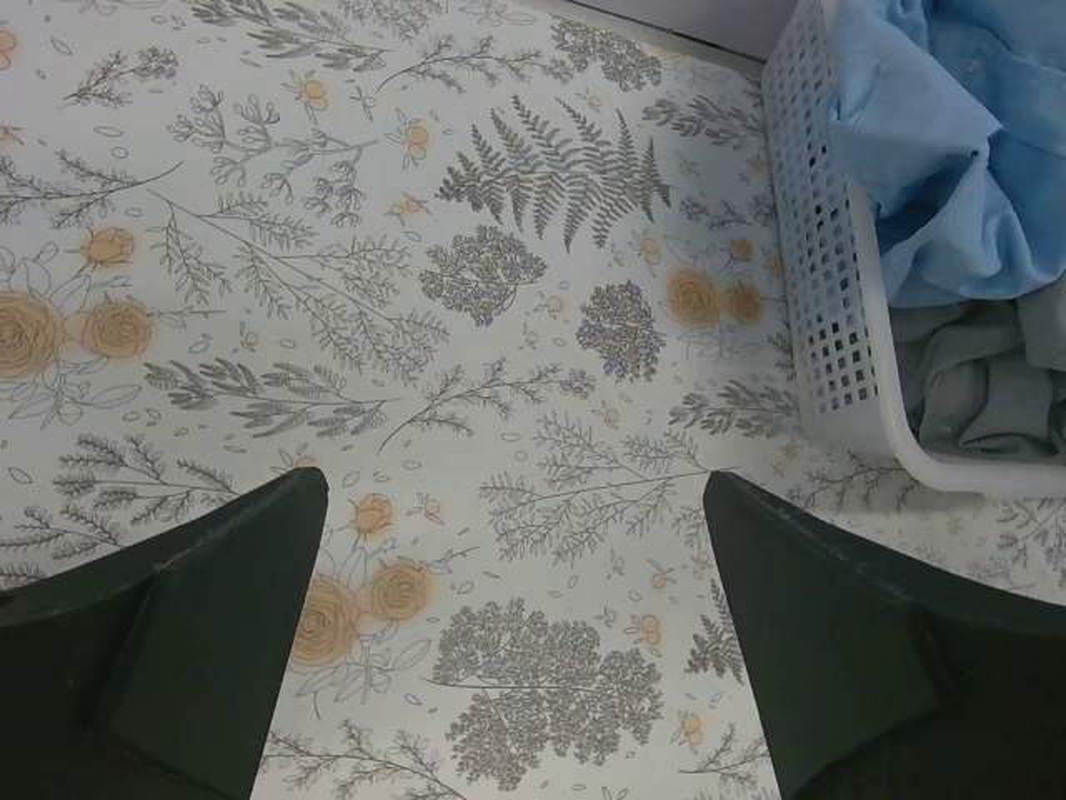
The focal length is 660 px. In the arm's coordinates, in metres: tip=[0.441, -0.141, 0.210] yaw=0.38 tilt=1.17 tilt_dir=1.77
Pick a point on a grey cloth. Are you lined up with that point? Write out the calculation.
Grey cloth: at (978, 400)
Spot straight below the gripper: (367, 531)
Error right in the picture: about 0.305 m
Error up in the picture: about 0.072 m
Picture right, in the arm's axes = (cos(yaw), sin(yaw)) = (cos(0.38), sin(0.38)) = (0.929, 0.371)
Picture up, in the arm's axes = (-sin(yaw), cos(yaw)) = (-0.371, 0.929)
Move = error right * picture right + error up * picture up = 0.305 * (0.929, 0.371) + 0.072 * (-0.371, 0.929) = (0.257, 0.180) m
Target = tip + move = (0.441, -0.141) + (0.257, 0.180) = (0.698, 0.039) m
Distance to move = sqrt(0.257^2 + 0.180^2) = 0.314 m
Lined up (within 0.02 m)? 0.314 >= 0.02, so no
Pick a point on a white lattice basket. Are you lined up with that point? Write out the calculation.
White lattice basket: at (838, 307)
Spot straight below the gripper: (367, 531)
Error right in the picture: about 0.241 m
Error up in the picture: about 0.127 m
Picture right, in the arm's axes = (cos(yaw), sin(yaw)) = (cos(0.38), sin(0.38)) = (0.929, 0.371)
Picture up, in the arm's axes = (-sin(yaw), cos(yaw)) = (-0.371, 0.929)
Move = error right * picture right + error up * picture up = 0.241 * (0.929, 0.371) + 0.127 * (-0.371, 0.929) = (0.177, 0.207) m
Target = tip + move = (0.441, -0.141) + (0.177, 0.207) = (0.618, 0.066) m
Distance to move = sqrt(0.177^2 + 0.207^2) = 0.272 m
Lined up (within 0.02 m)? 0.272 >= 0.02, so no
